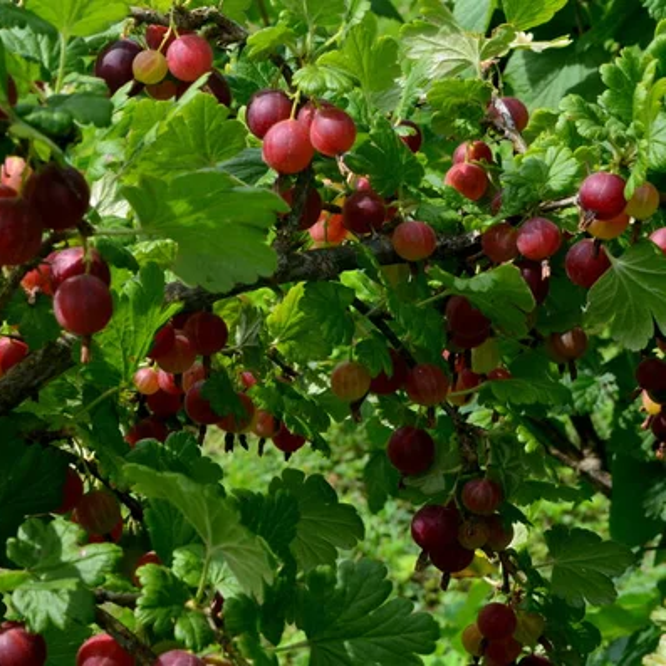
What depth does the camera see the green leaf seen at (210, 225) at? 471 mm
